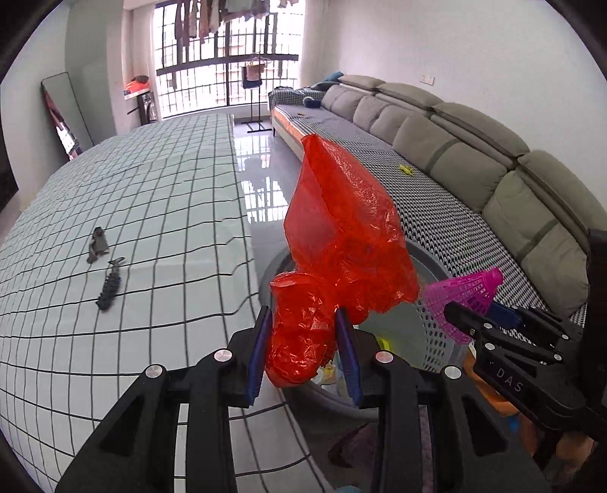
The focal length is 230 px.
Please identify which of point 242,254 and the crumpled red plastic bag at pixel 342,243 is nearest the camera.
The crumpled red plastic bag at pixel 342,243.
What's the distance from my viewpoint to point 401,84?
58.7 inches.
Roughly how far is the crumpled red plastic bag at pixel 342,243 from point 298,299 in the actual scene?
1.4 inches.
